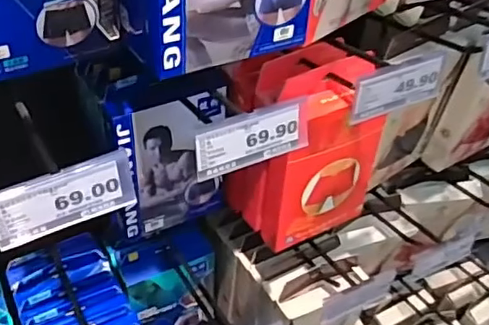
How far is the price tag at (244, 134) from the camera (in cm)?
45.1
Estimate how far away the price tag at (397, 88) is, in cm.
49.6
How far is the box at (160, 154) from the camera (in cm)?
65.2
